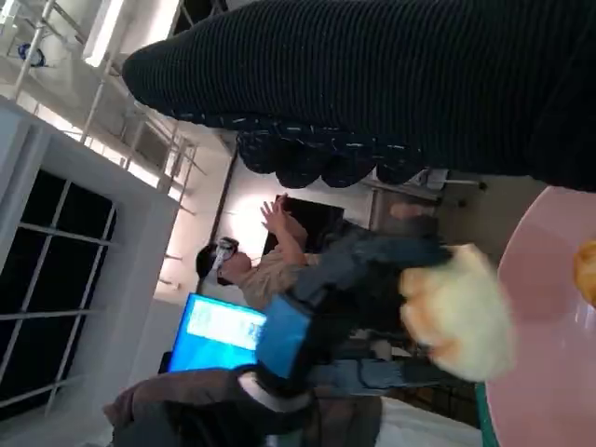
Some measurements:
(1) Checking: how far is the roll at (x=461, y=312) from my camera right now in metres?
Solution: 0.167 m.
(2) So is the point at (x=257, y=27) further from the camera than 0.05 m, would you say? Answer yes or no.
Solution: Yes.
